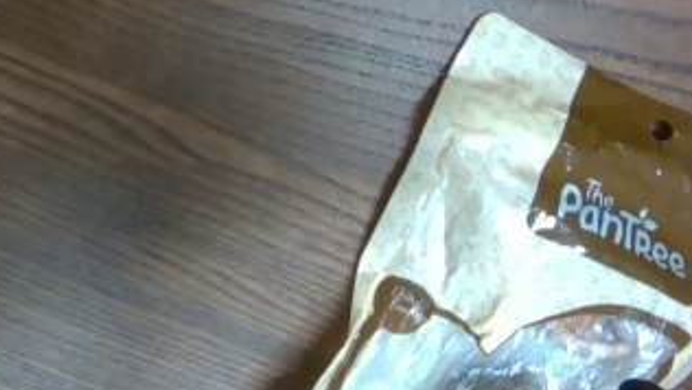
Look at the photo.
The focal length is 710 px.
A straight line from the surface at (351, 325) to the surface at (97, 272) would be 4.0 inches long.
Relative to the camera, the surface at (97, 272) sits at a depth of 10.6 inches.
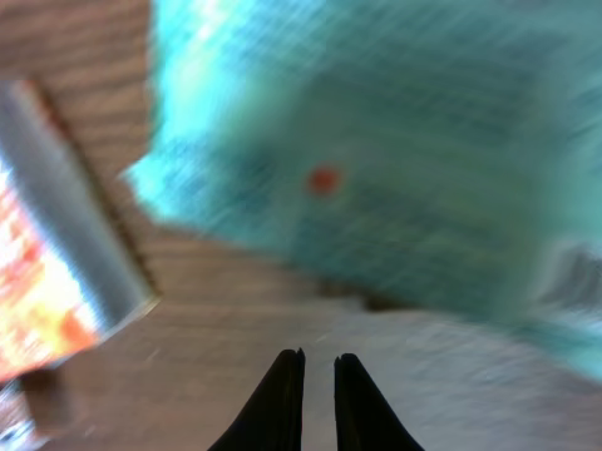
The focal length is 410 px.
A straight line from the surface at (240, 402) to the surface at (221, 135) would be 3.4 inches long.
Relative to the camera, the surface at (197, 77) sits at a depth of 4.1 inches.
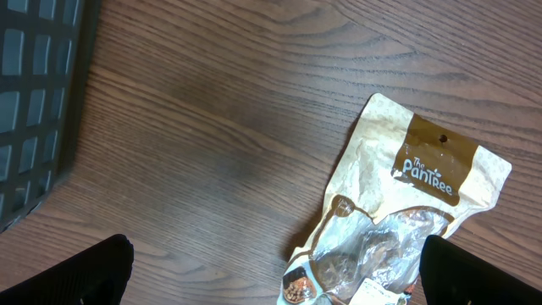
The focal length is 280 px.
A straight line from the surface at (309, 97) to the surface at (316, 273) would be 6.8 inches long.
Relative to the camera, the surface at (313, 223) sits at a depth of 11.3 inches.
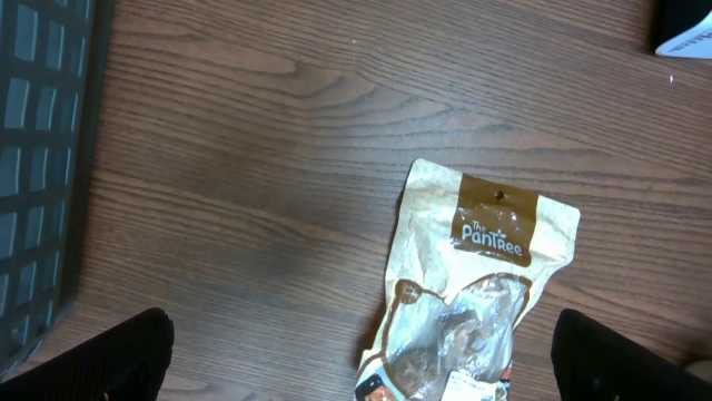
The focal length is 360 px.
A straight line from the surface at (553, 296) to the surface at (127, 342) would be 13.4 inches long.
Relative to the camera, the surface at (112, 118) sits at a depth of 11.2 inches.
